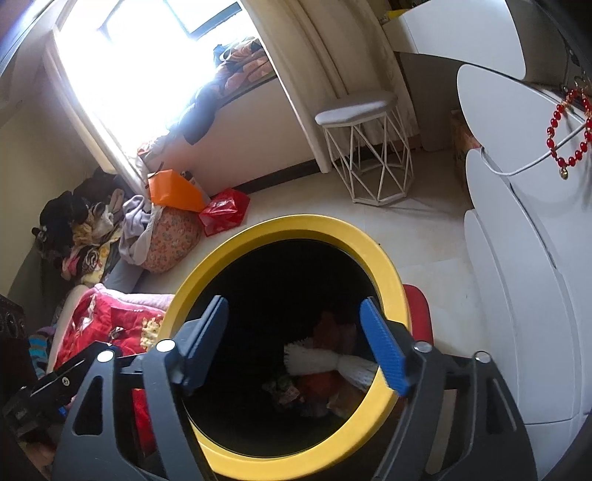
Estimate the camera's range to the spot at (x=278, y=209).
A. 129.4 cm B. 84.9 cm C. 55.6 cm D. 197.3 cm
A.
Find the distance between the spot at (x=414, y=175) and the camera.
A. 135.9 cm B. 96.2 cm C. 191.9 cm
B.
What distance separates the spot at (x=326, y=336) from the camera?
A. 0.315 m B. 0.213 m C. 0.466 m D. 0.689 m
A.
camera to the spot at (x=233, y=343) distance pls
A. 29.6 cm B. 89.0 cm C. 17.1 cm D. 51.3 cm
A.
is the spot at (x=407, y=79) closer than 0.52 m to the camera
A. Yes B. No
B.
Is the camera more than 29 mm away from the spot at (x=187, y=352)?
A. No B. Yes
B.
